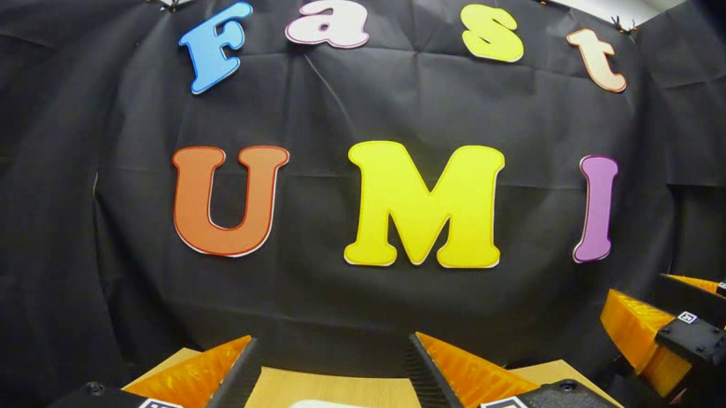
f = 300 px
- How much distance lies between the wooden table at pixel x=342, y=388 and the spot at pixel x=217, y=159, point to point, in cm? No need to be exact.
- roughly 66 cm
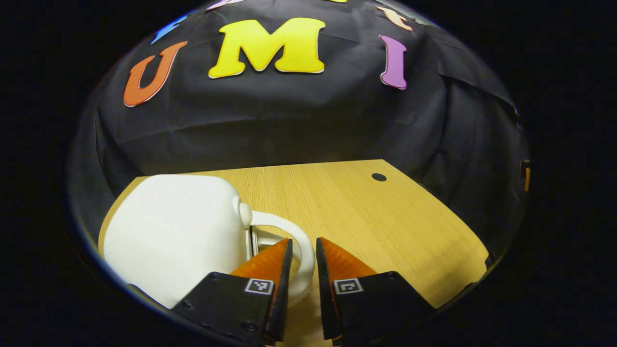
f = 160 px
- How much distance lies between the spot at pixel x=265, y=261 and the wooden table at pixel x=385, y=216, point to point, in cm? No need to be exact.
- roughly 31 cm
